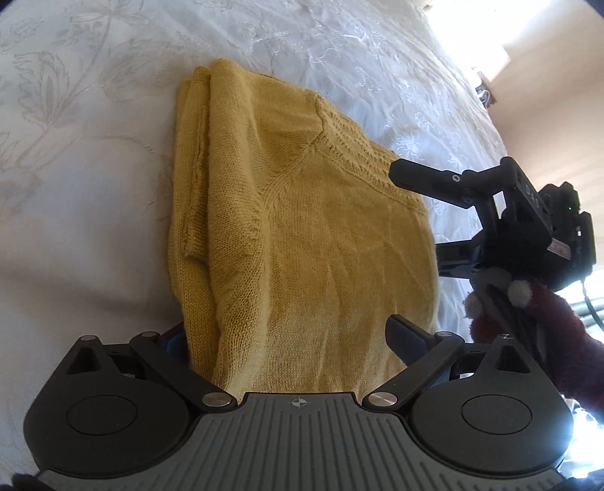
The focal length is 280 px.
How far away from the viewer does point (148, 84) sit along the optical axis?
125 mm

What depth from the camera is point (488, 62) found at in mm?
1165

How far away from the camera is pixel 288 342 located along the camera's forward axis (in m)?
0.131

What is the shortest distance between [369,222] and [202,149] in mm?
112

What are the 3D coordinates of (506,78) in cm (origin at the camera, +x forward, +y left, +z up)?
(127.1, -143.9, 120.9)

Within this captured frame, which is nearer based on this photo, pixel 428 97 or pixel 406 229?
pixel 406 229

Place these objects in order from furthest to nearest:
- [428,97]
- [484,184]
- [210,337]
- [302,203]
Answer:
[428,97]
[302,203]
[484,184]
[210,337]

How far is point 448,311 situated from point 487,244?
10.6 cm

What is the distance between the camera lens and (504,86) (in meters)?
1.333

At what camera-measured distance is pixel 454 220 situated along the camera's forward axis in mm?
317

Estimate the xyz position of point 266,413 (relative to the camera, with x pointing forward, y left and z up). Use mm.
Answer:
(56, 8, -37)

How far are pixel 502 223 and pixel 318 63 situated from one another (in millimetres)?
217

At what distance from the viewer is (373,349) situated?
16.0 cm

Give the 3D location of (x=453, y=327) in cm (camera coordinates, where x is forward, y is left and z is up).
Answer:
(24.6, -15.5, -7.5)

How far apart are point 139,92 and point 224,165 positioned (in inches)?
3.14

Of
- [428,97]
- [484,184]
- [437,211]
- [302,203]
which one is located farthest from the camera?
[428,97]

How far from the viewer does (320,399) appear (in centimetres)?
6.1

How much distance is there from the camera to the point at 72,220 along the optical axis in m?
0.091

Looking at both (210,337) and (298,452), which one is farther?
(210,337)

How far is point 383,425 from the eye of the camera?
0.051m

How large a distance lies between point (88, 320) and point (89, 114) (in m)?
0.102

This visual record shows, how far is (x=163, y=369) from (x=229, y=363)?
29 millimetres

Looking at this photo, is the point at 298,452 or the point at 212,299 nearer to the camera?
the point at 298,452
